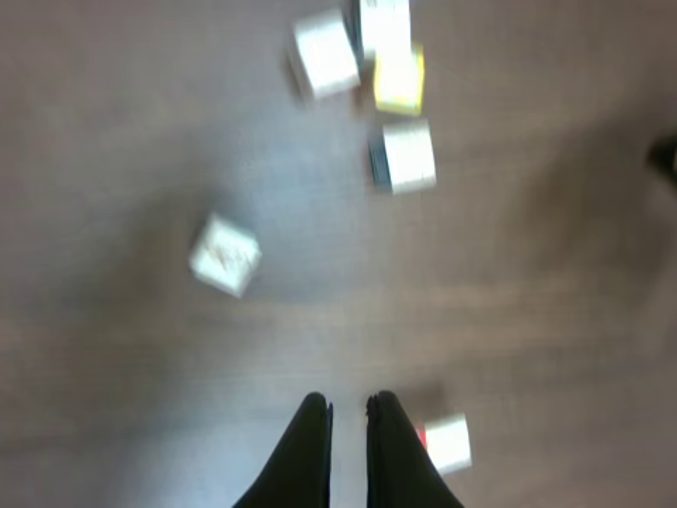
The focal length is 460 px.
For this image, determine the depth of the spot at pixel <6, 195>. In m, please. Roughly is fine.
Somewhere near 0.25 m.
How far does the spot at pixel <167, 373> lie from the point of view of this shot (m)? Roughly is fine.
I'd say 0.29 m.
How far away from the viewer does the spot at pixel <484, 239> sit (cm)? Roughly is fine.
The spot at pixel <484, 239> sits about 33 cm away.
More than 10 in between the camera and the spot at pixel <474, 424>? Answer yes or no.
yes
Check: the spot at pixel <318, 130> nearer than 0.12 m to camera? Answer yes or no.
no
